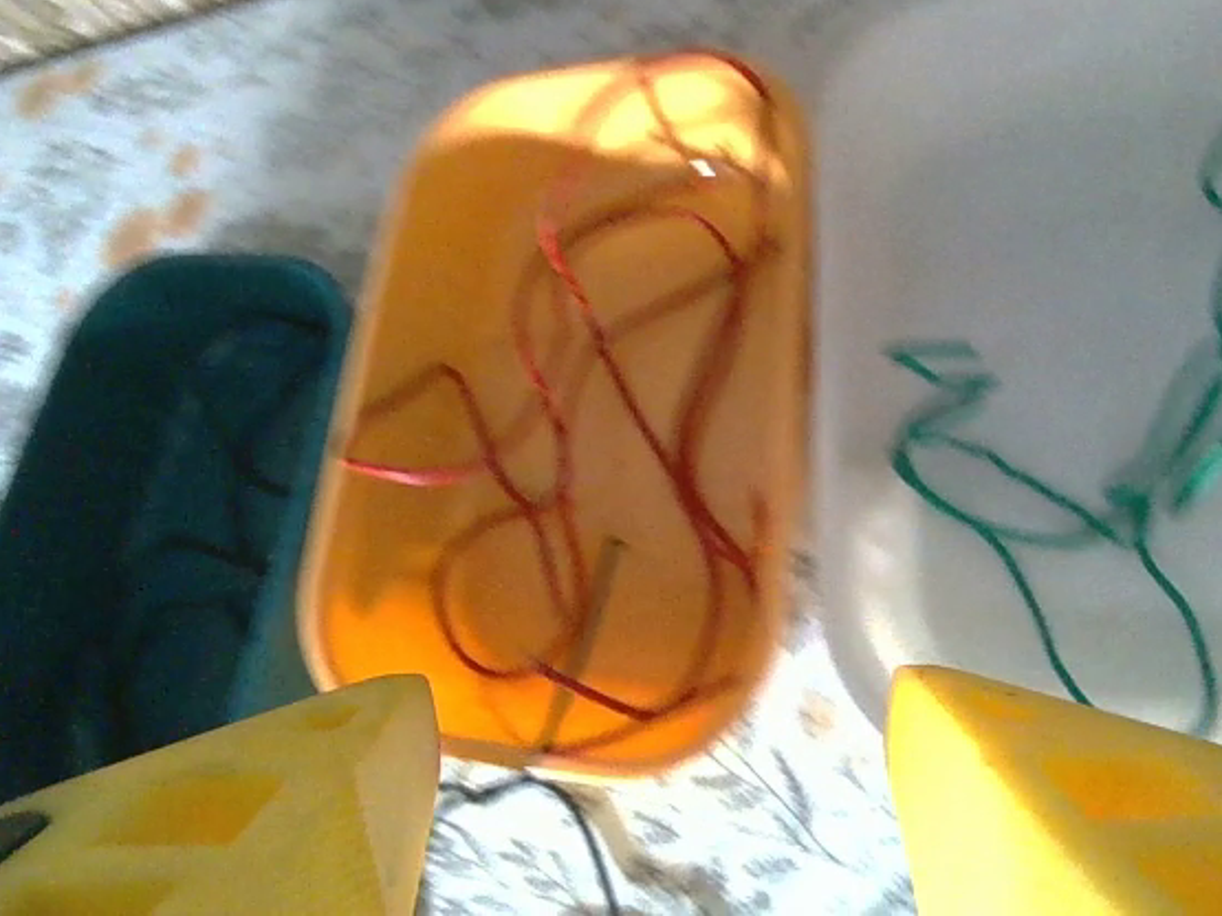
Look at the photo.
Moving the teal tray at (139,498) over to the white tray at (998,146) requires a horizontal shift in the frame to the right.
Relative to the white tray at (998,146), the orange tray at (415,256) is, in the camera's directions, 22 centimeters left, 4 centimeters down and 1 centimeter forward.
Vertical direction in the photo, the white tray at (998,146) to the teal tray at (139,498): down.
